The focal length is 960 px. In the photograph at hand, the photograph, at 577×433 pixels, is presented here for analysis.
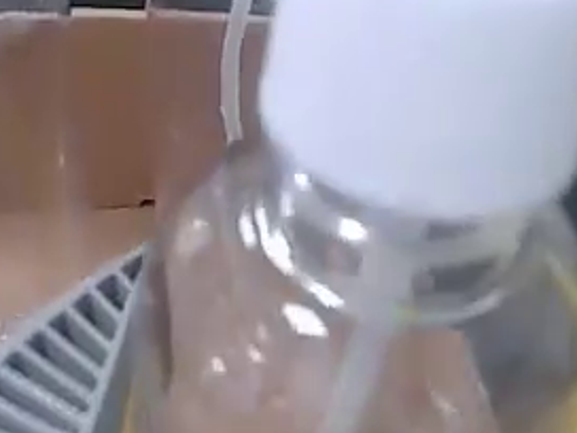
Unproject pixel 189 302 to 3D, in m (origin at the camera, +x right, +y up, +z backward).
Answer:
(-0.011, -0.010, -0.111)

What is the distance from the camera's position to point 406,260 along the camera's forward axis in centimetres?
9.8

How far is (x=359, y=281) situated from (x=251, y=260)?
0.013 meters

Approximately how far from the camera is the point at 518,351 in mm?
103

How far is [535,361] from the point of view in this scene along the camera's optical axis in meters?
0.103

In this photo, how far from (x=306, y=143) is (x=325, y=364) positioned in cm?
2.6

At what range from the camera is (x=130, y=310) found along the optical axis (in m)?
0.115

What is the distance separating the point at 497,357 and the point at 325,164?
0.092 ft

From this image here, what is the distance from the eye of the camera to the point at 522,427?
105mm

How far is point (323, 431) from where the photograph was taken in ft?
0.355

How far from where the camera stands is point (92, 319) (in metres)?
0.116

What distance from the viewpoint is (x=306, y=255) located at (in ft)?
0.334

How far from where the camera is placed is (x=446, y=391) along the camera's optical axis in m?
0.105

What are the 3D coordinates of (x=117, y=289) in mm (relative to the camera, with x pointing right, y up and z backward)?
(-21, -9, -119)

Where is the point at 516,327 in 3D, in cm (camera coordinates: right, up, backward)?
(2.3, -1.1, -10.2)
